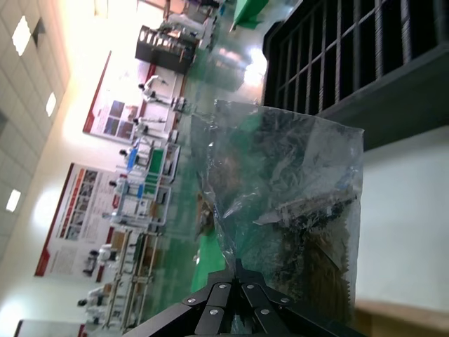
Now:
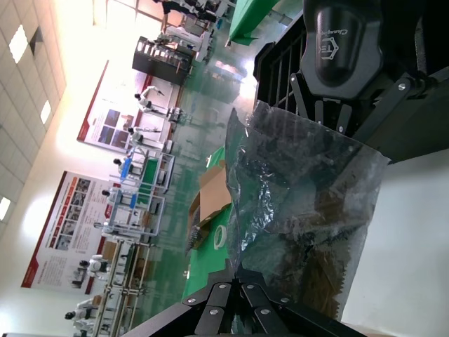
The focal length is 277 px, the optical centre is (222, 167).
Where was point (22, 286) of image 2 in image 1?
[35, 275]
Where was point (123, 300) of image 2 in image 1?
[133, 288]
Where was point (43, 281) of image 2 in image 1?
[54, 270]
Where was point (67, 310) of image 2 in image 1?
[79, 298]
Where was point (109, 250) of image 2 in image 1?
[117, 240]
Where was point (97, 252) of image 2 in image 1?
[106, 242]
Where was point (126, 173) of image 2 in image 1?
[132, 164]
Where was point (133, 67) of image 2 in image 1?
[136, 56]
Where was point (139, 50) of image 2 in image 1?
[141, 39]
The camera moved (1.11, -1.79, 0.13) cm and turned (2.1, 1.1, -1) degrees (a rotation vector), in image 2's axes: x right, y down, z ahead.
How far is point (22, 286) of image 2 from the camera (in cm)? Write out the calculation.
Same point in image 1: (35, 275)
Lens distortion: small
With the camera's turn undone = (35, 275) rotated by (-2.1, -1.1, 1) degrees = (22, 285)
Parallax in y = 285 - 286 = -1 px, too small to triangulate
Estimated depth ≈ 609.2 cm
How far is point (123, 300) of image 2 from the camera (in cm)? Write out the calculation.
Same point in image 1: (133, 288)
Lens distortion: small
With the camera's turn undone = (133, 288) rotated by (-2.1, -1.1, 1) degrees = (123, 299)
Parallax in y = 299 - 300 = -1 px, too small to triangulate
Estimated depth ≈ 589.4 cm
